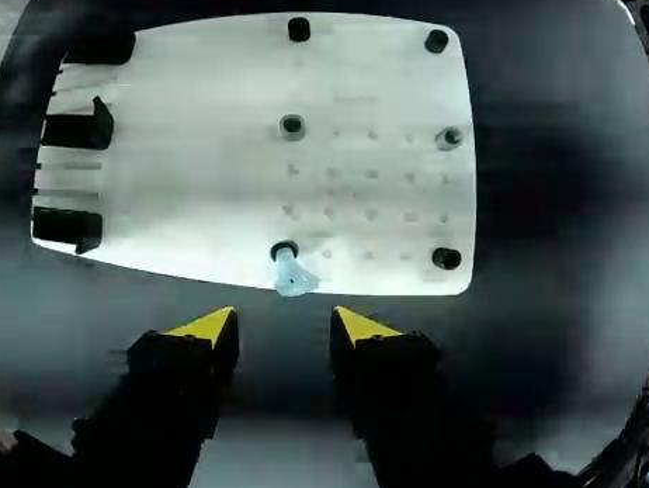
What distance is there between pixel (274, 200) and the pale blue earbud at pixel (292, 276) in inches? Round it. approx. 2in
What distance is there between pixel (240, 260) and the board at pixel (367, 180) in inches? Round it. approx. 3in
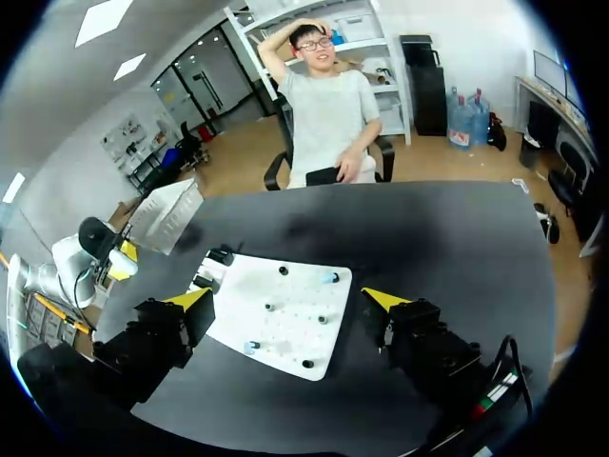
What distance is there between the board at pixel (286, 325) and pixel (420, 94) in inches? Round it. approx. 79in
What distance is there between pixel (258, 280) and pixel (234, 249) in inches? Round it. approx. 4in
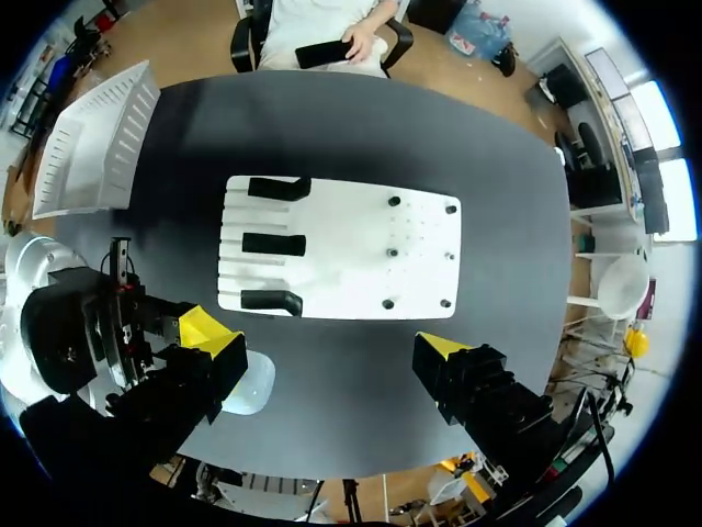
What distance is there between pixel (162, 230) and pixel (415, 381) in inches? Round it. approx. 16in
What distance is there between pixel (251, 290) and pixel (510, 183) in inches? Round it. approx. 16in
